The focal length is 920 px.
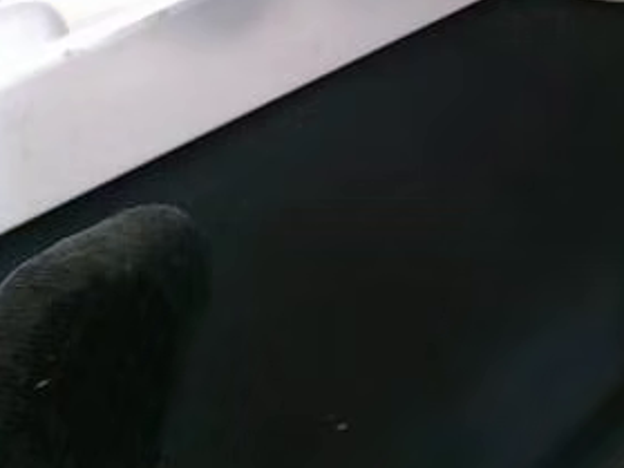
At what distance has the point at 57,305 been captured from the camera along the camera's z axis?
3.09 inches

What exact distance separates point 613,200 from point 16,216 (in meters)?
0.12

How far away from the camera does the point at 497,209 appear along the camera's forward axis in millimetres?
177

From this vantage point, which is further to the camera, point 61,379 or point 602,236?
point 602,236

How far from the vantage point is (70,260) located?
0.278ft

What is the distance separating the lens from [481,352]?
16.6 centimetres

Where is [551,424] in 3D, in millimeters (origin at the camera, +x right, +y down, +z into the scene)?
(43, 34, 160)

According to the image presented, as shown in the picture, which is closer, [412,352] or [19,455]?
[19,455]

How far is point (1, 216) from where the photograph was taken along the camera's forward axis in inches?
6.96

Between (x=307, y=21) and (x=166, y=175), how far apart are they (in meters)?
0.04

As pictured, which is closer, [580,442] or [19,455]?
[19,455]

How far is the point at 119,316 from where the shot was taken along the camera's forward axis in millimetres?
81

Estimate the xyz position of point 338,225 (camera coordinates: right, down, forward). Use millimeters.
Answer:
(6, -2, 179)

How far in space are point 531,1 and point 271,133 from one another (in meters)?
0.07

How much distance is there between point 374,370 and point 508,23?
3.24 inches

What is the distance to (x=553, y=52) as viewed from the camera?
0.19 meters

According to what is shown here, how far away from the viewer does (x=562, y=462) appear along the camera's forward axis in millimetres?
157

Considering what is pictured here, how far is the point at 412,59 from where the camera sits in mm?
193

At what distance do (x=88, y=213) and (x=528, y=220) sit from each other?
86 millimetres

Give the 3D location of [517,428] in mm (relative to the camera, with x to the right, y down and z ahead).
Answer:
(37, 35, 160)

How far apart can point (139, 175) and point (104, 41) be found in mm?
36
